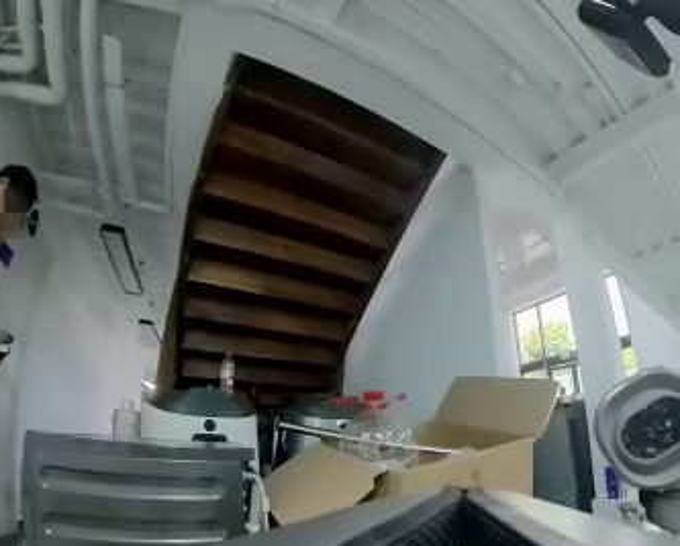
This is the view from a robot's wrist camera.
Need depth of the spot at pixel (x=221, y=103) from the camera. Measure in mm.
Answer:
About 1569 mm.
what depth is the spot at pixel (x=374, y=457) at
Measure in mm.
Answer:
I'd say 773 mm.
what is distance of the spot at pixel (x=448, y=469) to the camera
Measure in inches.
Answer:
Around 25.0 in.
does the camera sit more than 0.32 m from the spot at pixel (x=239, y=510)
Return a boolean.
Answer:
True
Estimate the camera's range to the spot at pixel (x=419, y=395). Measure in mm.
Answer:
1639 mm, roughly.
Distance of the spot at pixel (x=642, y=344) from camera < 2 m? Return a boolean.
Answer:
False
